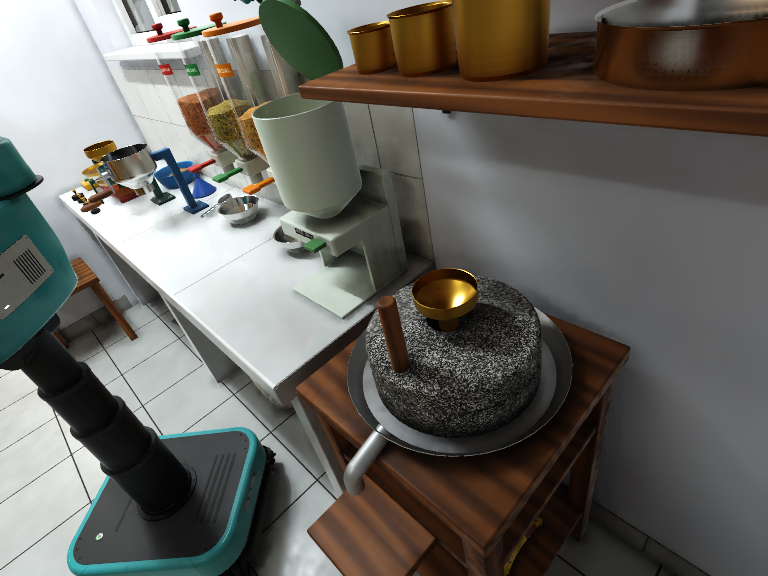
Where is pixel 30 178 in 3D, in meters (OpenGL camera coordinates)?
(-0.808, 0.250, -1.007)

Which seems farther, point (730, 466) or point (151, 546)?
point (151, 546)

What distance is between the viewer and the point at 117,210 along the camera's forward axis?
6.790 feet

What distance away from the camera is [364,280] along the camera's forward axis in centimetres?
121.8

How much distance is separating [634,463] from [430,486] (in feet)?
2.23

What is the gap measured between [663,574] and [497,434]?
3.001 ft

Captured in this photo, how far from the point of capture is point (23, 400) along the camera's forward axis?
235.7cm

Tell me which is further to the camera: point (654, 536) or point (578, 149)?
point (654, 536)

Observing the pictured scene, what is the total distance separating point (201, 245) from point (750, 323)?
1.56 meters

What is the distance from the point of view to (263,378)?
3.307 feet

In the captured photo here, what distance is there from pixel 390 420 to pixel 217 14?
3.332 feet

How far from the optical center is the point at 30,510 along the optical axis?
1799mm

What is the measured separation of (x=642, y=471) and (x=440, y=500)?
69.2 cm

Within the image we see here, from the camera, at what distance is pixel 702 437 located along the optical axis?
91.8cm

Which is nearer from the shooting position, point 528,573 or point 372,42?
point 372,42

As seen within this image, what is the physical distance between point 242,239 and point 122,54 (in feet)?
3.79

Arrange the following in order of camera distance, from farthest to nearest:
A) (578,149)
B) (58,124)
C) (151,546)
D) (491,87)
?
1. (58,124)
2. (151,546)
3. (578,149)
4. (491,87)

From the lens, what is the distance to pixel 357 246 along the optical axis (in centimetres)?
131.1

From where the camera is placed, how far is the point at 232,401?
2.06 metres

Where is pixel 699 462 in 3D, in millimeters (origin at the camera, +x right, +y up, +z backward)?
(687, -380, -959)

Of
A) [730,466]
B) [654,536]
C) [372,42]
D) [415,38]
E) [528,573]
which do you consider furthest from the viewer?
[654,536]

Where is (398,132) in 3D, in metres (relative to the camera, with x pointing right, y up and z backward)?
(0.035, 0.377, -1.069)

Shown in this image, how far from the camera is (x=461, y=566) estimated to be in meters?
1.18
